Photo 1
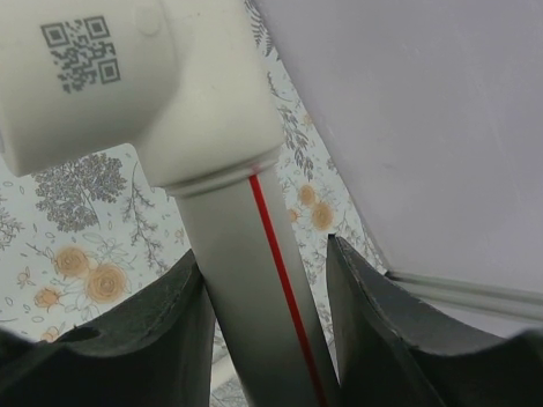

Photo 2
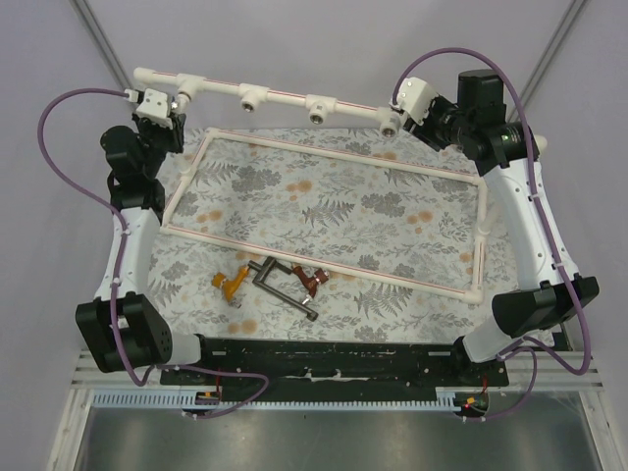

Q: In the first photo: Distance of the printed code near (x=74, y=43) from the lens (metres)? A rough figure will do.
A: The printed code near (x=74, y=43) has a depth from the camera of 0.07 m.
